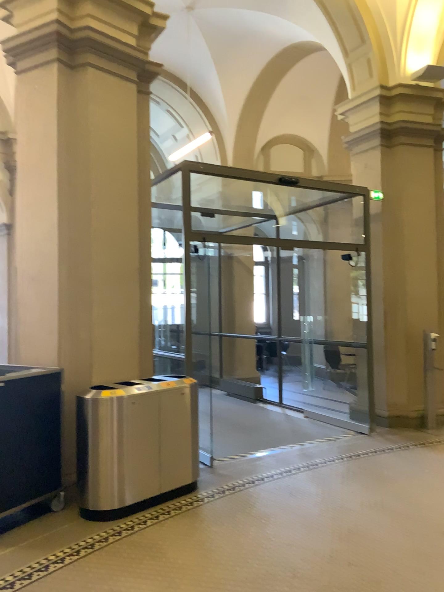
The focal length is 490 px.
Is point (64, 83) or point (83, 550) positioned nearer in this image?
point (83, 550)

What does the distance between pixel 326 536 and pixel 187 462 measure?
1.49 meters

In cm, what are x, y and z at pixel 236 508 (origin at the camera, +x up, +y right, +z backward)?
(-180, 12, -404)

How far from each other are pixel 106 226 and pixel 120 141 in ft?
2.88

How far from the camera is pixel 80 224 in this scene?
14.8 feet

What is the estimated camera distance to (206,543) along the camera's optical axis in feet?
11.3

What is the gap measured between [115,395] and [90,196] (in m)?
1.85

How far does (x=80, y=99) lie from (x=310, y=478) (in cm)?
420

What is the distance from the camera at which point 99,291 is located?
15.2ft

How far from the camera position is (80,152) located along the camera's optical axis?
14.9 ft

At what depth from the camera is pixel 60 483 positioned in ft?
13.9

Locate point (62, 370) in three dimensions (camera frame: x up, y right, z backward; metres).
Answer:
(-0.72, -1.42, -4.40)

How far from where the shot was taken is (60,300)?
4.45m

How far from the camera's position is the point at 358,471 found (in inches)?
195

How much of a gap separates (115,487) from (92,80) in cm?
370

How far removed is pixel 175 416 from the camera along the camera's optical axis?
14.5 feet

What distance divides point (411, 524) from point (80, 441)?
2.83 m

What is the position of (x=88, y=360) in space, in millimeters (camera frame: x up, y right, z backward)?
(-649, -1214, -4496)

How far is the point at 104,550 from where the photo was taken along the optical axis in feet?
11.2
